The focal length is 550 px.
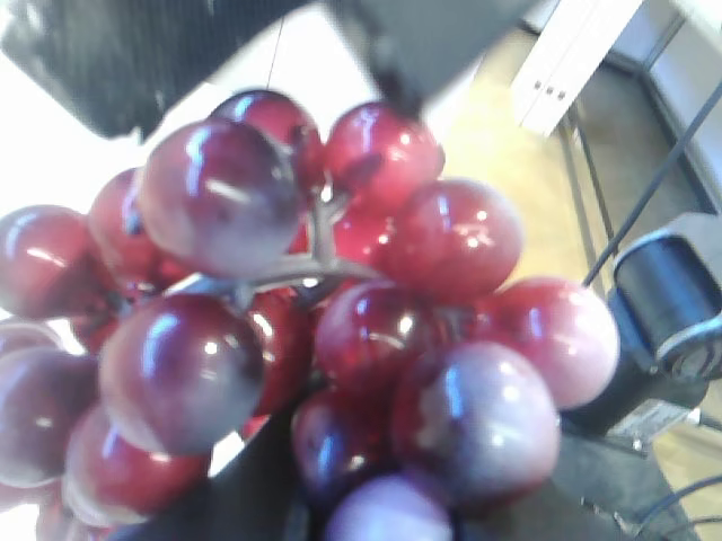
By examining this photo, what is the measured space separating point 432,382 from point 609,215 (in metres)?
2.233

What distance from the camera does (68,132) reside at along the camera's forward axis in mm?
521

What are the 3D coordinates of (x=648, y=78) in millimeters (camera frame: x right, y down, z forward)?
(1633, -990, 3193)

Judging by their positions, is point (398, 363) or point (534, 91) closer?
point (398, 363)

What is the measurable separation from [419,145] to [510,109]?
2.603 metres

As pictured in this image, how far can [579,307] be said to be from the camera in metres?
0.087

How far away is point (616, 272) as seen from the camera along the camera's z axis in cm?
41.8

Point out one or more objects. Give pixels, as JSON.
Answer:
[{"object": "glossy grapes", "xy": [305, 327]}]

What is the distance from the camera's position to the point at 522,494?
0.226 feet

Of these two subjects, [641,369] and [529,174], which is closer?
[641,369]

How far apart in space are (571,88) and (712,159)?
0.689 metres

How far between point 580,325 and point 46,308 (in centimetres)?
9.0

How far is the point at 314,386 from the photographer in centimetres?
10.1

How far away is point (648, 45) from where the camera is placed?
3158 millimetres

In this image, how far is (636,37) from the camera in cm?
314.0

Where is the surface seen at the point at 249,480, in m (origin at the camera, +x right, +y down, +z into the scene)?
(-0.015, 0.030, 0.074)

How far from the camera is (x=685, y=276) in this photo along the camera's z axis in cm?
36.7
